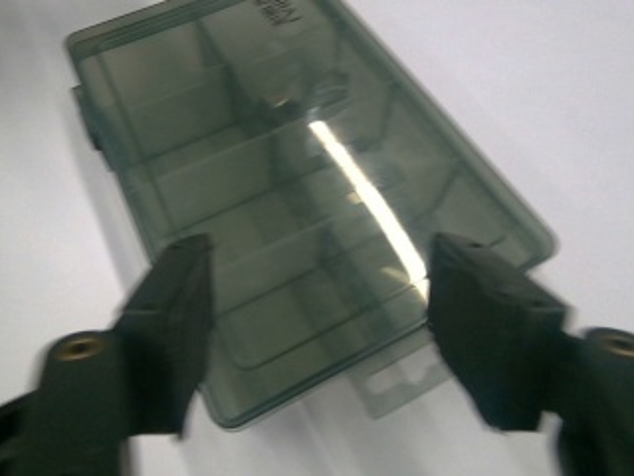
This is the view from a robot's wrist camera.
**Question:** Depth to the point at column 46, row 419, please. Roughly is fine. Use a full sentence.
**Answer:** The estimated depth of the point at column 46, row 419 from the camera is 5 cm.

**Question:** Of the two, the point at column 98, row 147 and the point at column 569, row 371, which one is farther back? Use a full sentence.
**Answer:** Of the point at column 98, row 147 and the point at column 569, row 371, the more remote from the camera is the point at column 98, row 147.

**Question:** How far does the camera sit from the point at column 421, row 413? Roughly is fine. Use a full sentence.
**Answer:** The camera's distance to the point at column 421, row 413 comes out to 18 cm.

**Question:** In terms of depth, which comes first from the camera: the point at column 355, row 455 or the point at column 391, row 163? Use a full sentence.
**Answer:** Of the point at column 355, row 455 and the point at column 391, row 163, the one in front from the camera's view is the point at column 355, row 455.

**Question:** I want to know how far the point at column 555, row 72 is from the camera. Roughly is fine. Use a full sentence.
**Answer:** From the lens, the point at column 555, row 72 is about 26 cm away.

